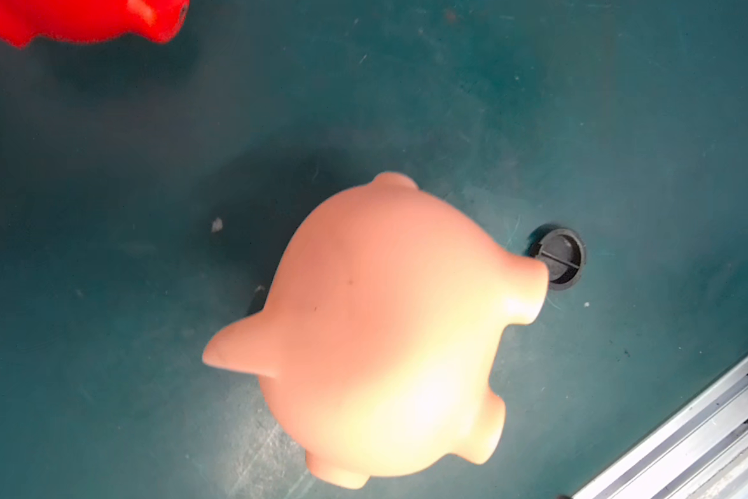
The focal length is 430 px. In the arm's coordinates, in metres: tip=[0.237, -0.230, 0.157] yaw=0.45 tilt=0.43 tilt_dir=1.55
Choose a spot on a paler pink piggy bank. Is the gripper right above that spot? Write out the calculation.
Paler pink piggy bank: pixel (371, 341)
Spot straight below the gripper: (315, 390)
Gap right in the picture: about 0.019 m
Gap up in the picture: about 0.015 m
Picture right, in the arm's axes = (cos(yaw), sin(yaw)) = (cos(0.45), sin(0.45)) = (0.900, 0.435)
Picture up, in the arm's axes = (-sin(yaw), cos(yaw)) = (-0.435, 0.900)
Move = gap right * picture right + gap up * picture up = 0.019 * (0.900, 0.435) + 0.015 * (-0.435, 0.900) = (0.011, 0.022) m
Goal = tip + move = (0.237, -0.230) + (0.011, 0.022) = (0.248, -0.208) m
Distance to move = sqrt(0.011^2 + 0.022^2) = 0.025 m
Lined up (within 0.02 m)? 0.025 >= 0.02, so no
